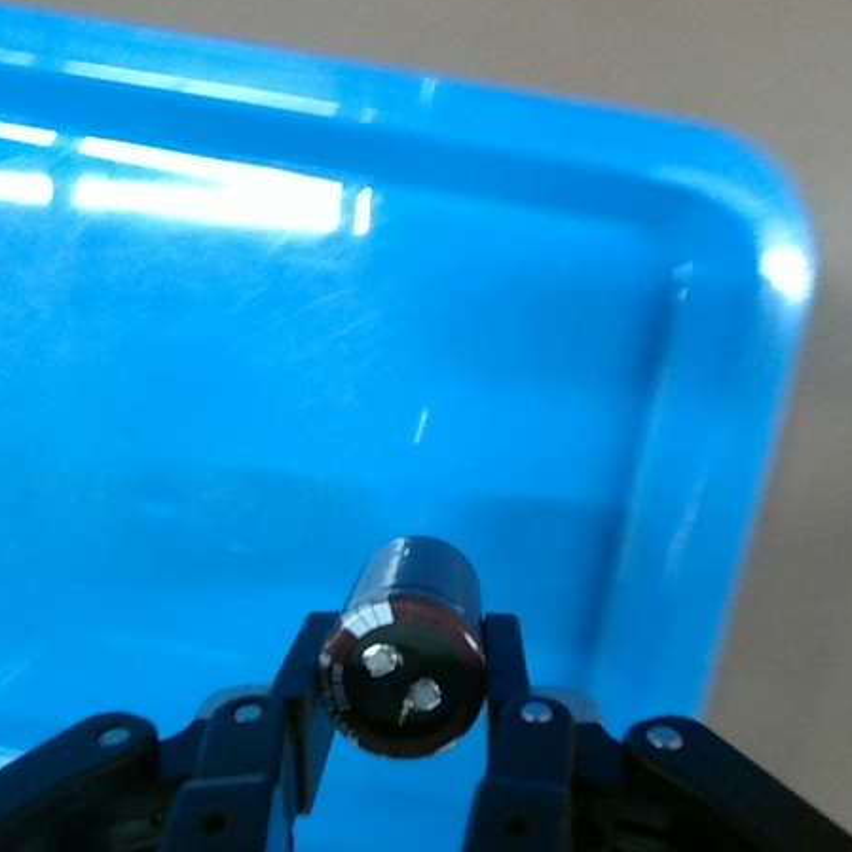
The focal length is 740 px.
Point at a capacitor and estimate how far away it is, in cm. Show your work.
Pixel: (401, 661)
Endpoints: (323, 647), (481, 647)
Apparent span = 481 - 323 = 158 px
Real span ≈ 2.9 cm
Depth = focal length · real span / apparent span = 740 · 2.9 / 158 = 13.6 cm
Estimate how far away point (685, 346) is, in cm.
20.5
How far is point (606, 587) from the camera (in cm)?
22.6
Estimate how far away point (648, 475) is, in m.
0.217
